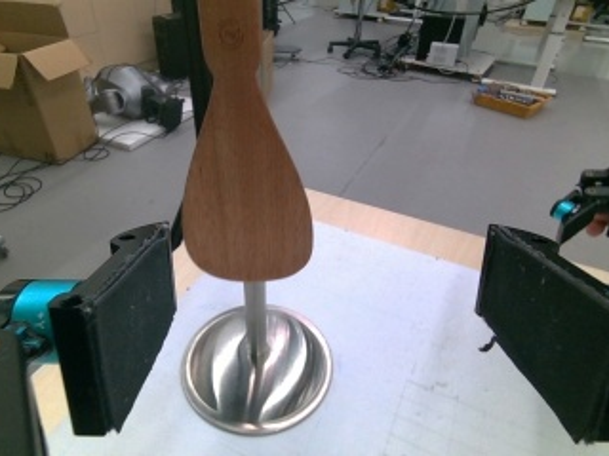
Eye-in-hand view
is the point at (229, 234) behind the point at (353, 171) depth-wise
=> no
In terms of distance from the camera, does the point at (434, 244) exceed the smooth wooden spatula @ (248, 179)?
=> yes
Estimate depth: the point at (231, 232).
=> 0.22 metres
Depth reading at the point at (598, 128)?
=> 2.53 metres
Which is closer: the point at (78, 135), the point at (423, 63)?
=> the point at (78, 135)
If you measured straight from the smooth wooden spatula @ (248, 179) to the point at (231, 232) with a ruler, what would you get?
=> 0.03 metres
